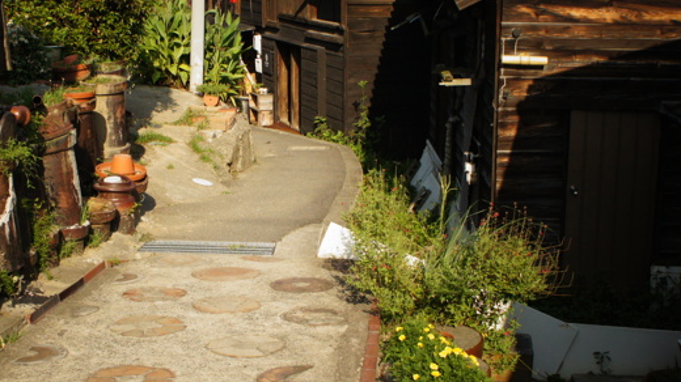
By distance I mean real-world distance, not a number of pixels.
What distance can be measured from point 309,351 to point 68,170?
149 inches

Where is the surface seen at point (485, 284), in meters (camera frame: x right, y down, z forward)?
(1.23, 0.80, 7.53)

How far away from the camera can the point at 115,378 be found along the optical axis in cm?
683

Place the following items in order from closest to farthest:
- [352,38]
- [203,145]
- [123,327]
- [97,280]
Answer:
[123,327] < [97,280] < [203,145] < [352,38]

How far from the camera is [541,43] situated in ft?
31.0

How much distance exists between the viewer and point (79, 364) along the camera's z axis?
7.08 m

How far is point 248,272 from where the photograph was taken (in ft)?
32.1

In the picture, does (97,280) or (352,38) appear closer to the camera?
(97,280)

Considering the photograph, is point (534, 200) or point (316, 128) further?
point (316, 128)

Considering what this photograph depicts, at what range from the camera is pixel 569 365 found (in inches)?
334

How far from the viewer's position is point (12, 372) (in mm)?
6840

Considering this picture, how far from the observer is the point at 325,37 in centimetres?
1917

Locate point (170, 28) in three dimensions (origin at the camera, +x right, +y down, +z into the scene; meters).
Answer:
(-4.14, -3.99, 20.28)

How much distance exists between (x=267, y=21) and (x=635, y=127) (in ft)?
49.5

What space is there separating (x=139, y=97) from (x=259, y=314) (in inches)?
391

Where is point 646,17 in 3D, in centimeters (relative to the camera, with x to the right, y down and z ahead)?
(329, -189, 945)

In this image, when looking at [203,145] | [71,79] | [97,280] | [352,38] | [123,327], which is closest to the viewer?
[123,327]

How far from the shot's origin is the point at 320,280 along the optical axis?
31.4 ft

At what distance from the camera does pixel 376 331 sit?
8.01 metres

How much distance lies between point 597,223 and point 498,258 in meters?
2.76

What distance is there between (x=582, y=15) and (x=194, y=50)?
10.8m

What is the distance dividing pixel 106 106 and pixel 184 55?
332 inches
